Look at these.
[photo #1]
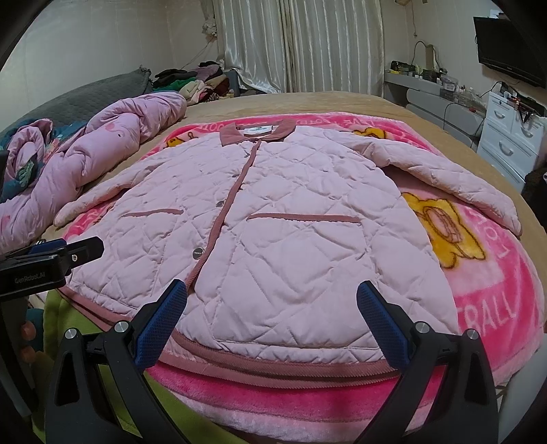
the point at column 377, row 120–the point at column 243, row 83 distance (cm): 228
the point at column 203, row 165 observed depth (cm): 45
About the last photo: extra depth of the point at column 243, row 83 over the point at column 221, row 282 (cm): 206
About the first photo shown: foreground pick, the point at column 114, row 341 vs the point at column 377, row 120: point at column 114, row 341
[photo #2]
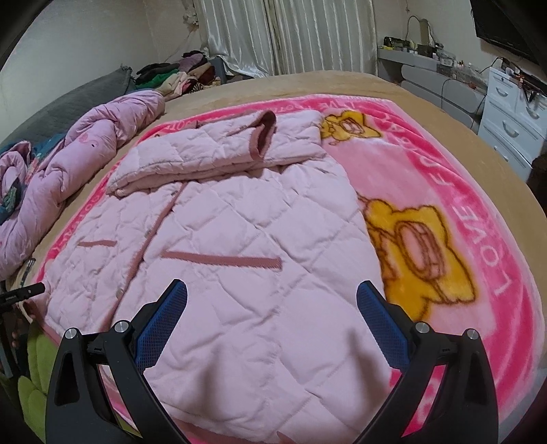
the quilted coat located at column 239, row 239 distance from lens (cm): 22
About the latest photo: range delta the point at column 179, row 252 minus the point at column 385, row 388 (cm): 12
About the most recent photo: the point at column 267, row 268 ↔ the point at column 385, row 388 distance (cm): 15
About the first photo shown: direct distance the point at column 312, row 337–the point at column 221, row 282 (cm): 10
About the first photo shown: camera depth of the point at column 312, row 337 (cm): 14
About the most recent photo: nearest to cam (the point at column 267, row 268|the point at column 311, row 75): point at column 267, row 268
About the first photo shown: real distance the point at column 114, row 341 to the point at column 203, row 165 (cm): 45
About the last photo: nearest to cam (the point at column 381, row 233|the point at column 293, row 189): point at column 381, row 233
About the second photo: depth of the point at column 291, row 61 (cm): 199
